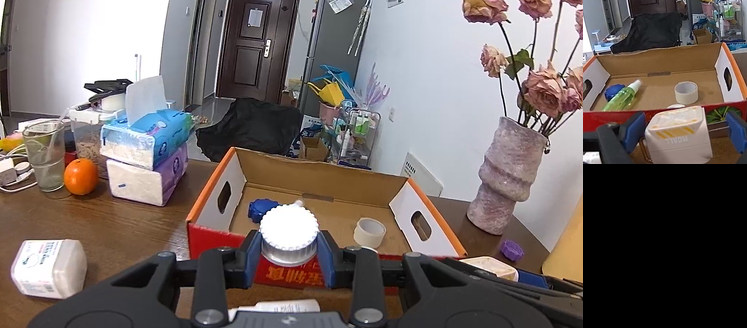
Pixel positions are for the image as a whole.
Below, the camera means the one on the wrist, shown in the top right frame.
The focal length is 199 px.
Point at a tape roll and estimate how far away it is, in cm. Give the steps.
Pixel: (685, 92)
Edges: (675, 94), (698, 92)
Size in pixels = √((698 - 675)² + (94 - 92)²) = 23 px
Actual size ≈ 4.5 cm
Depth = focal length · actual size / size in pixels = 199 · 4.5 / 23 = 38.9 cm
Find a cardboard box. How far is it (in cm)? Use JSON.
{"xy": [658, 53], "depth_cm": 47.3}
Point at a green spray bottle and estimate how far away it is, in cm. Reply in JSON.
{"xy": [624, 95], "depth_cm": 37.7}
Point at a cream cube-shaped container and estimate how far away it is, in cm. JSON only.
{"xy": [680, 145], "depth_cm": 11.1}
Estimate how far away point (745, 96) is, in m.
0.271
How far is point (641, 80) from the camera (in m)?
0.484
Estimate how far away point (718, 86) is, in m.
0.427
